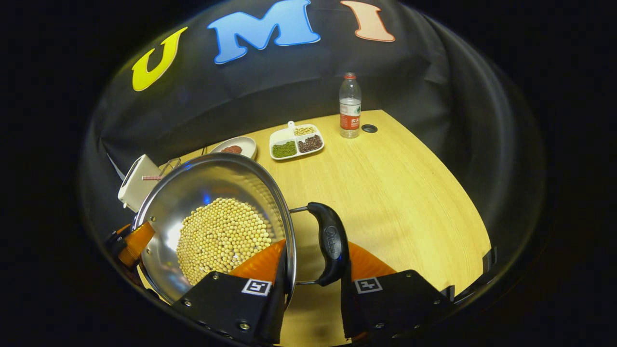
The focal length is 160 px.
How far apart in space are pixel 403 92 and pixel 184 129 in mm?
912

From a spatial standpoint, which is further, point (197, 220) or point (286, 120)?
point (286, 120)

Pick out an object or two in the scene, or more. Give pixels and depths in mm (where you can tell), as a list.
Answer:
- pot [193,188]: 197 mm
- wooden table [395,193]: 297 mm
- water bottle [350,106]

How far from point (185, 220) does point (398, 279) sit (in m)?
0.290

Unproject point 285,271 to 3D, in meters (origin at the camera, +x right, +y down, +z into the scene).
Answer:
(-0.016, 0.072, 0.086)

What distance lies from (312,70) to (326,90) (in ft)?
0.327

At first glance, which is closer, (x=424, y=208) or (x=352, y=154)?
(x=424, y=208)

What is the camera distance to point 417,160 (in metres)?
0.348

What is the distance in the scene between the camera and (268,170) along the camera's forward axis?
1.323 feet

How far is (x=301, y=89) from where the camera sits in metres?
0.445

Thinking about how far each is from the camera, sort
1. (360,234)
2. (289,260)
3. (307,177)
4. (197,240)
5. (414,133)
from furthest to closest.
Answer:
1. (414,133)
2. (307,177)
3. (360,234)
4. (197,240)
5. (289,260)

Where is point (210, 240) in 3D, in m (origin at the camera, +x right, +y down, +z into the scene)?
(-0.136, 0.099, 0.165)

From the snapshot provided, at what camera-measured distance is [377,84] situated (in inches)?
17.37

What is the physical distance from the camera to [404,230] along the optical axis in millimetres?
237

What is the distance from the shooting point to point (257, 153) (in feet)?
1.522

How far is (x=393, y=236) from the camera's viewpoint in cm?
23.5

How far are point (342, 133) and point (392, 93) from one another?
33.1 cm

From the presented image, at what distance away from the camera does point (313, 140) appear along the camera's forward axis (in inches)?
17.47
